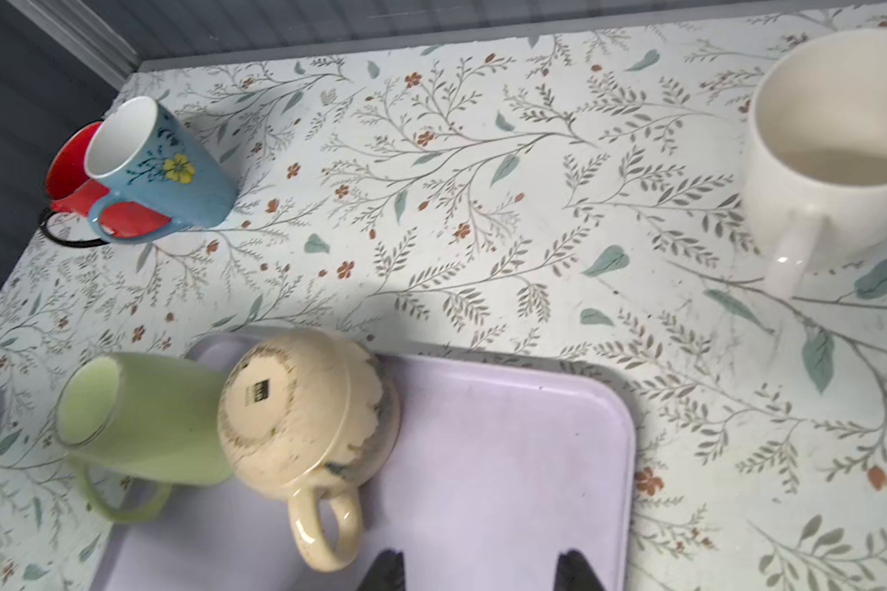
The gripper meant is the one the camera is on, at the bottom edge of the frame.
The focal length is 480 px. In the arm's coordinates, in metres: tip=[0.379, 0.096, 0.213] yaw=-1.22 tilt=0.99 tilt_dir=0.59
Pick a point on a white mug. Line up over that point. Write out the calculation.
White mug: at (860, 135)
Going straight down, the gripper lands at: (599, 571)
Error right in the picture: about 0.169 m
Error up in the picture: about 0.196 m
Picture right, in the arm's axes = (cos(yaw), sin(yaw)) = (cos(-1.22), sin(-1.22)) = (0.344, -0.939)
Picture up, in the arm's axes = (-sin(yaw), cos(yaw)) = (0.939, 0.344)
Move = error right * picture right + error up * picture up = 0.169 * (0.344, -0.939) + 0.196 * (0.939, 0.344) = (0.242, -0.091) m
Goal = tip + move = (0.379, 0.096) + (0.242, -0.091) = (0.621, 0.005) m
Distance to move = sqrt(0.242^2 + (-0.091)^2) = 0.259 m
Already lined up (within 0.02 m)? 0.259 >= 0.02, so no
